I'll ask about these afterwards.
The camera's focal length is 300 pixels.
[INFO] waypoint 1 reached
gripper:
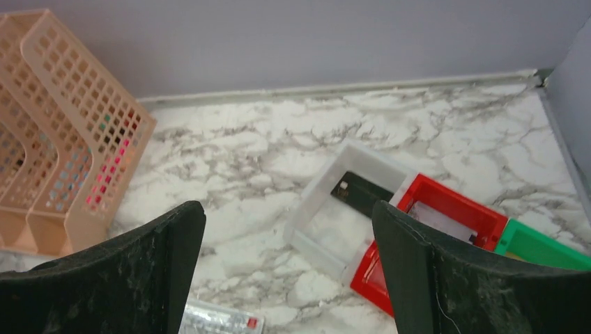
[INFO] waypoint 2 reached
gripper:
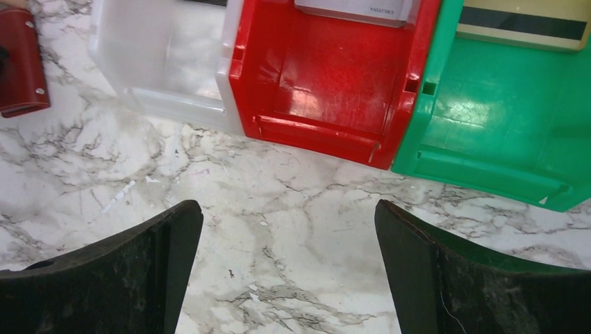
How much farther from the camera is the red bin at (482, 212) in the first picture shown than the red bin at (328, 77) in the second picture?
4.8 in.
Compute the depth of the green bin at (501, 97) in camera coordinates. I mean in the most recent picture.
9.3 in.
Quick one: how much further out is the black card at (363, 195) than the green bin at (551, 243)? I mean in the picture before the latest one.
5.9 in.
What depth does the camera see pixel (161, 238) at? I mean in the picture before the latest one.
4.0 in.
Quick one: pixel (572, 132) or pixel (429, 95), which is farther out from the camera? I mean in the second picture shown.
Pixel (572, 132).
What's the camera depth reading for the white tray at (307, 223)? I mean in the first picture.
19.5 in.
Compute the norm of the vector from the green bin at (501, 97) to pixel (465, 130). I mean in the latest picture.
1.4 in.
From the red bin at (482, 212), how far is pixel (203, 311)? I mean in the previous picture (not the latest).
16.6 in.
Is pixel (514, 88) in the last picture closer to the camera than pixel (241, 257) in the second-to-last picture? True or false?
True.
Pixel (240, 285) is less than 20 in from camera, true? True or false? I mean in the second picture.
True.
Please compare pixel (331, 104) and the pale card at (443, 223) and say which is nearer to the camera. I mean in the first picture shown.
The pale card at (443, 223).
